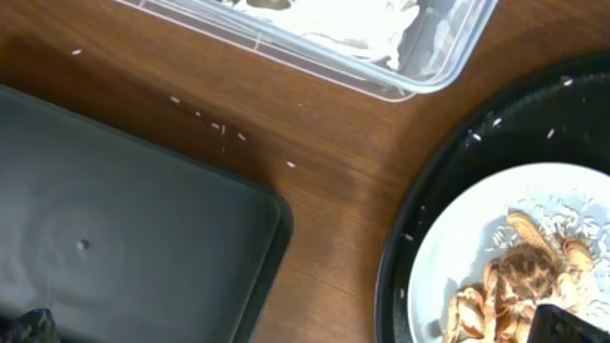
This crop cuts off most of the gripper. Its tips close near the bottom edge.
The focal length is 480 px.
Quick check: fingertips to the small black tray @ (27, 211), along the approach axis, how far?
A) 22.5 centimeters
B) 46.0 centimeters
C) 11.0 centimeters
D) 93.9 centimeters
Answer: A)
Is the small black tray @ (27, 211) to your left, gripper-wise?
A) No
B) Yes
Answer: B)
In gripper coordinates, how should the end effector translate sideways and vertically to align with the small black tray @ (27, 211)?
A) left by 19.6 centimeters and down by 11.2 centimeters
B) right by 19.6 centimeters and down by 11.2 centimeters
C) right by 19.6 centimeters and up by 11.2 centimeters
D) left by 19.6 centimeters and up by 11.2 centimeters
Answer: A)
